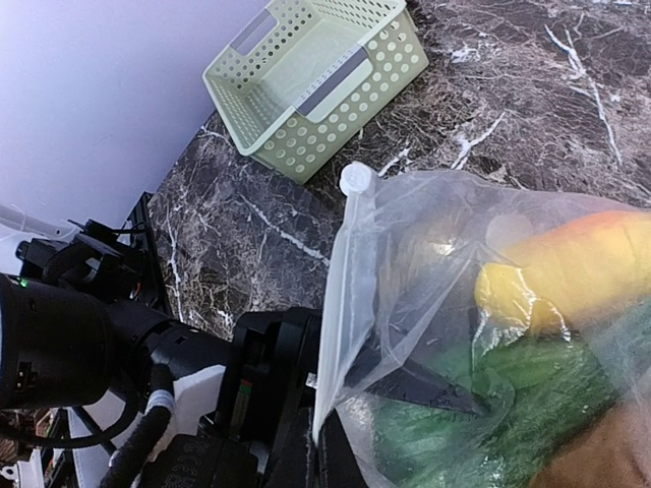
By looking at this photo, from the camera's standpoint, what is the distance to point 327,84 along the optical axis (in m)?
0.275

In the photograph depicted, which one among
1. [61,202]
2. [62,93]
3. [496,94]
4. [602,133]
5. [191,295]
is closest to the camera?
[602,133]

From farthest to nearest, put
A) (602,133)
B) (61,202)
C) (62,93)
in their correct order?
(61,202)
(62,93)
(602,133)

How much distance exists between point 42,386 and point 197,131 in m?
0.637

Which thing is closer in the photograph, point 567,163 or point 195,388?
point 195,388

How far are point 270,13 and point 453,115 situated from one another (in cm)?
34.9

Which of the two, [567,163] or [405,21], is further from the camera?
[405,21]

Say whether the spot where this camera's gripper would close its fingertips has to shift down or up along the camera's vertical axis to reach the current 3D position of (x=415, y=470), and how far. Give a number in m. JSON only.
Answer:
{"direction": "down", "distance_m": 0.074}

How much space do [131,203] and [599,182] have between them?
794mm

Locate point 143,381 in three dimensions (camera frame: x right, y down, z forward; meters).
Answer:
(-0.083, 0.066, 0.144)

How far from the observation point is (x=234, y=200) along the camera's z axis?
0.439 meters

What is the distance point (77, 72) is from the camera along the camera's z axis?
46.9 centimetres

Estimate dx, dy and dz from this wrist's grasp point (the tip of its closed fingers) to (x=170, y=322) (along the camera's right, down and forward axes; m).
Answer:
(-0.077, -0.011, 0.076)

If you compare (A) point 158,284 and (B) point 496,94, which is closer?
(B) point 496,94

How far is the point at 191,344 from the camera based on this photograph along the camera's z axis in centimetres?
15.3

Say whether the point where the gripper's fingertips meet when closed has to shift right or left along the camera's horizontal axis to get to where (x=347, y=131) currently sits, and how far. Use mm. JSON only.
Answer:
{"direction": "right", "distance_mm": 31}

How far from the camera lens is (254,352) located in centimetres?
12.8

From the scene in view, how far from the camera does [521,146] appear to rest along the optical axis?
0.232 meters

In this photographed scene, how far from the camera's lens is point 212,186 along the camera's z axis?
0.489 m

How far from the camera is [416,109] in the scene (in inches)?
12.12

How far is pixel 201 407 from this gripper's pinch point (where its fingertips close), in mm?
54

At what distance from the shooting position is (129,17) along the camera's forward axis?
0.459 metres

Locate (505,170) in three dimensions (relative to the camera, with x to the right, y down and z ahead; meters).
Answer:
(0.144, -0.057, 0.236)

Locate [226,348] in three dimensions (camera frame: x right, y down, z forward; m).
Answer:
(-0.042, 0.048, 0.155)

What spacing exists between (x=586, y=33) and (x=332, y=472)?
379mm

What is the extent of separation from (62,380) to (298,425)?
10.1 centimetres

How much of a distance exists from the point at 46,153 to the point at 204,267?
0.456m
